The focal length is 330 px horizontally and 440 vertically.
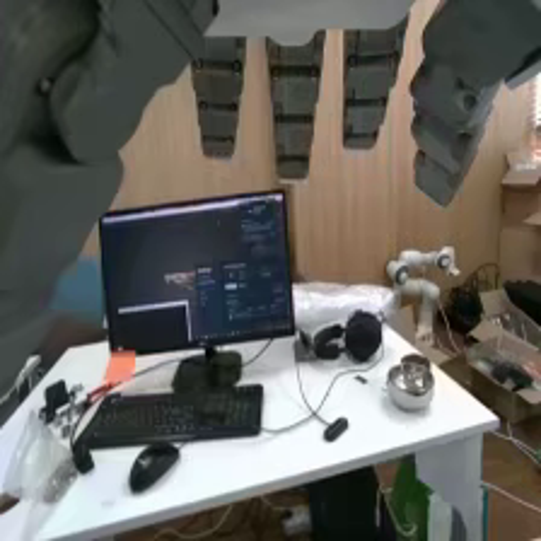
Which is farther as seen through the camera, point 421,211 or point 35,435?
point 421,211

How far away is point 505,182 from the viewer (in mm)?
2886

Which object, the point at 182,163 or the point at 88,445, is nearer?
the point at 88,445

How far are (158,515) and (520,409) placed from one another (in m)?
2.02

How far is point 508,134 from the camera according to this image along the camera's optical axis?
289.2 centimetres

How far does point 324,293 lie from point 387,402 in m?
0.36

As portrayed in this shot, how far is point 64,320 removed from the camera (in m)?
2.31

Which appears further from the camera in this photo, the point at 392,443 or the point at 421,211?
the point at 421,211

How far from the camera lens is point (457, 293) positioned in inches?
116.16

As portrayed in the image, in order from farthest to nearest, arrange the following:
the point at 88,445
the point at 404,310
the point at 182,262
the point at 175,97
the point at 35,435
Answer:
the point at 175,97, the point at 404,310, the point at 182,262, the point at 88,445, the point at 35,435

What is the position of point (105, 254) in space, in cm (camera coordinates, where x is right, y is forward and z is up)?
(-47.8, 93.1, 3.1)

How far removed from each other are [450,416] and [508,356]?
155.0 cm

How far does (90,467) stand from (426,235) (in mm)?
2793

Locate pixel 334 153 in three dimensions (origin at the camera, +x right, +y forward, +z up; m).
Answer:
(0.468, 2.558, 0.675)

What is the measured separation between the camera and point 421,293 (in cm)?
260.8

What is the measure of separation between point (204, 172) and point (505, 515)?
7.673 feet

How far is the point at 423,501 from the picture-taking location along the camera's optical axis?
1.13m

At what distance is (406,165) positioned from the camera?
2708mm

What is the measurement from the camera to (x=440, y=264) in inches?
103.46

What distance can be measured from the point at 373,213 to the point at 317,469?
2.24 m

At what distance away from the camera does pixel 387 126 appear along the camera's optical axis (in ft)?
8.62

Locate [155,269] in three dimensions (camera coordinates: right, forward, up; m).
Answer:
(-0.337, 0.942, 0.000)

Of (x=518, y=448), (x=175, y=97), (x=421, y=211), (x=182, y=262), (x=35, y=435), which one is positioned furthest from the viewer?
(x=421, y=211)
